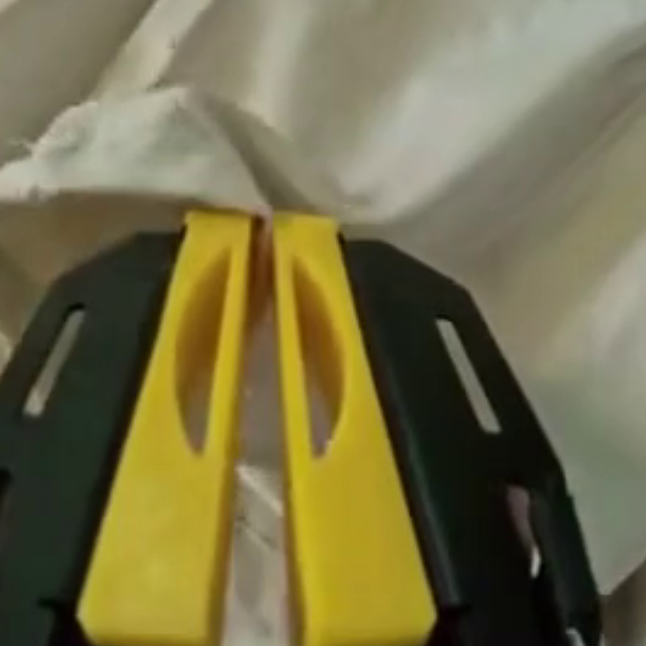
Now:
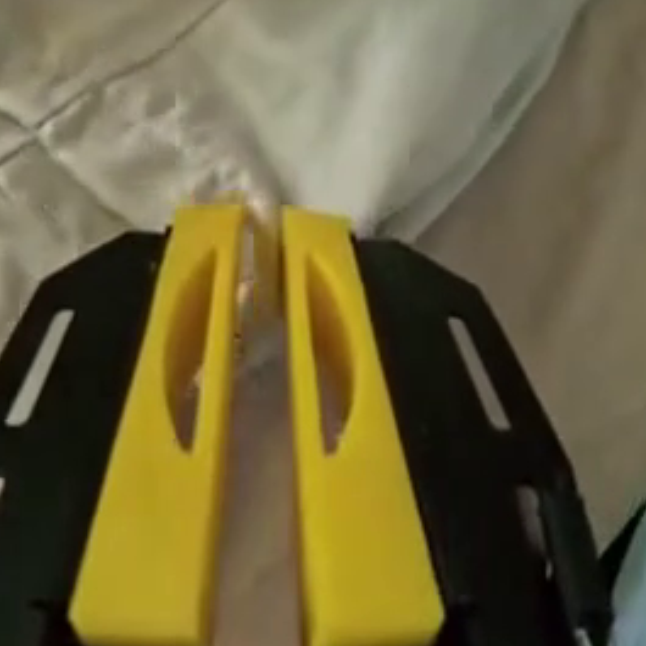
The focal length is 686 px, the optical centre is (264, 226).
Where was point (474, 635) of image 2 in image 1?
on the gripper
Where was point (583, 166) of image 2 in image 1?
out of view
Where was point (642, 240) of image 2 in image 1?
out of view
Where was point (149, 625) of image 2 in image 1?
on the gripper
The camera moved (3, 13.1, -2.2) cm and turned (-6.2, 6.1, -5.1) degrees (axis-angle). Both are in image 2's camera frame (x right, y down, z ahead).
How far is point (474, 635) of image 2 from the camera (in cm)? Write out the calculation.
Match in image 1: it moves with the camera, so can't triangulate
Estimated depth ~ 6.0 cm
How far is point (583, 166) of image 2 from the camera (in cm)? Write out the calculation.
Match in image 1: out of view, so can't triangulate
Estimated depth ~ 23.4 cm
